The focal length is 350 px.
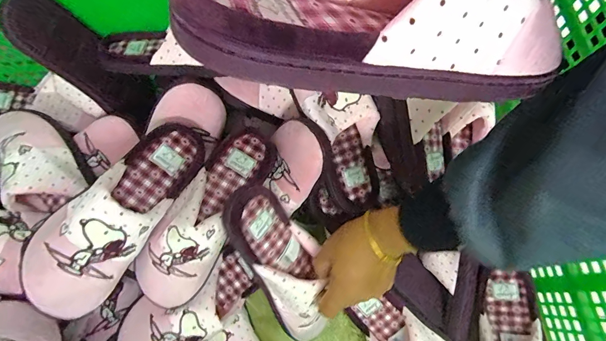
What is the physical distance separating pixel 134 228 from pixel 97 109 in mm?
232

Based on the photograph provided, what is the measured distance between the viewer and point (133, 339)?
437 mm

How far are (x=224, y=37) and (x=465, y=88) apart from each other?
0.128 metres

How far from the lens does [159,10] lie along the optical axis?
1.551 feet

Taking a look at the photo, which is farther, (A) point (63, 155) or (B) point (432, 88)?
(A) point (63, 155)

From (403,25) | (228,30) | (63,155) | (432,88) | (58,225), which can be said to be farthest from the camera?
(63,155)

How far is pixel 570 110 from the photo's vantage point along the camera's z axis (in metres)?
0.204

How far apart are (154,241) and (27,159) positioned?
185mm

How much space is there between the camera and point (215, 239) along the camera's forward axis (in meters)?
0.410

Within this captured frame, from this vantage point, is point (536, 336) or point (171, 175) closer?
point (171, 175)

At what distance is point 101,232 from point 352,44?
31.9cm

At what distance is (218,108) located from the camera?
0.471 metres

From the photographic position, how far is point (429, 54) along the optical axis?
17.0 cm

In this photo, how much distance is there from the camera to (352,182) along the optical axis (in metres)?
0.469

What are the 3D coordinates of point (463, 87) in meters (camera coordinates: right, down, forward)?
(0.085, -0.044, 0.188)

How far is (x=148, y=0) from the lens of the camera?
460mm

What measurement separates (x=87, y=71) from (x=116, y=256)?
10.24 inches

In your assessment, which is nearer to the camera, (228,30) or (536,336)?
(228,30)

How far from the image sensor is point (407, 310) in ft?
1.667

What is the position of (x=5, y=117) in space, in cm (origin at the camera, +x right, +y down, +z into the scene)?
(-38.1, -6.7, 45.0)

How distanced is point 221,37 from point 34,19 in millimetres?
398

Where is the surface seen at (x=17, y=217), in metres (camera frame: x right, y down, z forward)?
(-0.334, 0.055, 0.411)

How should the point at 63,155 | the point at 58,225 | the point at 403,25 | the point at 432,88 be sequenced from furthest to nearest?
1. the point at 63,155
2. the point at 58,225
3. the point at 432,88
4. the point at 403,25
